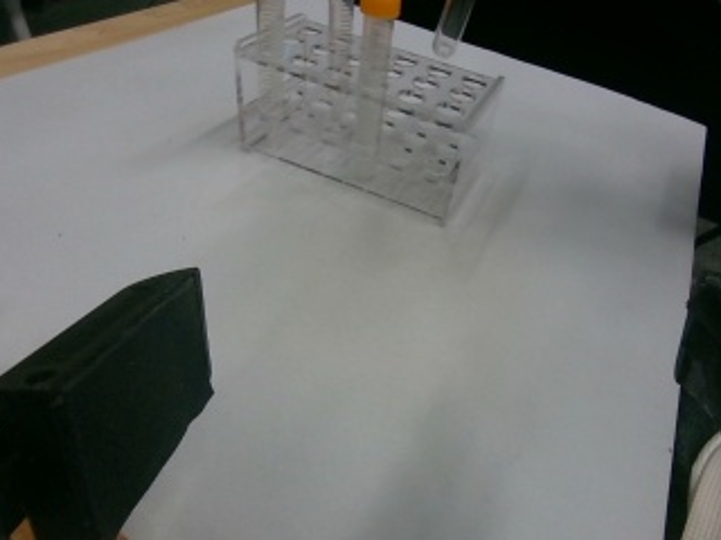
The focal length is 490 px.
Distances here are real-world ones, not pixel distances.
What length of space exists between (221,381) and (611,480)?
173mm

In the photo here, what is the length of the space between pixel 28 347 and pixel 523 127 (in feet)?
1.266

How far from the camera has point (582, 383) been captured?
233mm

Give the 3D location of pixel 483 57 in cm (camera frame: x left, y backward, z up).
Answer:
(-13.3, -51.9, 23.1)

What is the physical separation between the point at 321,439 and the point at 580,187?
0.904ft

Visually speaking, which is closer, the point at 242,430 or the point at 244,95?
the point at 242,430

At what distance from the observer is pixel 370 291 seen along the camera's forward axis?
265 millimetres

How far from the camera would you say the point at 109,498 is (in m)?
0.065

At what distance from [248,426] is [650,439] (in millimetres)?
179

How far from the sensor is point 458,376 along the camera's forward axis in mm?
230

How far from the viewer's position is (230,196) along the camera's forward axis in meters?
0.310

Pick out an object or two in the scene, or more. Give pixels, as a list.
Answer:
- clear rack (370, 124)

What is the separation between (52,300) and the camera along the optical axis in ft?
0.789

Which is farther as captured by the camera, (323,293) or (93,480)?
(323,293)

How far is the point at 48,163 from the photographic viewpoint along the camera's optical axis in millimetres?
315

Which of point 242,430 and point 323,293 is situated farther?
point 323,293

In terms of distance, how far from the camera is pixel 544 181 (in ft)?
1.187

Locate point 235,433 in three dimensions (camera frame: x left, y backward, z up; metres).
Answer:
(0.050, -0.201, -0.066)
